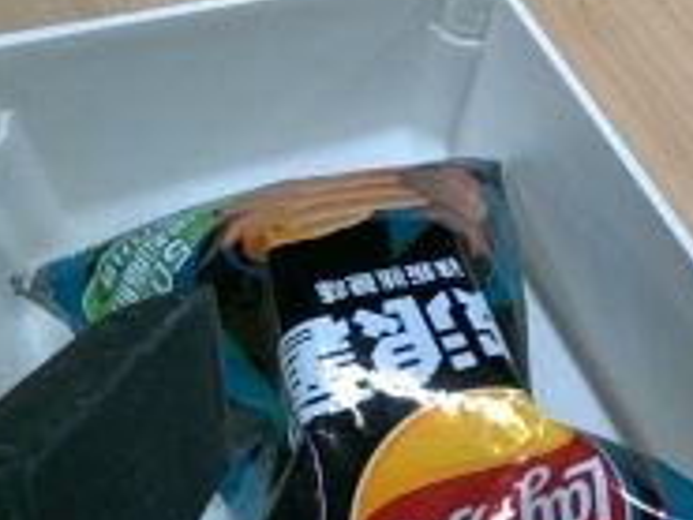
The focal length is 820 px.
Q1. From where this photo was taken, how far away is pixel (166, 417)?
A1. 0.087 m

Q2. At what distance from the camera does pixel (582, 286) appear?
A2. 0.286 m

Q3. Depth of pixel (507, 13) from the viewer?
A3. 0.287 m

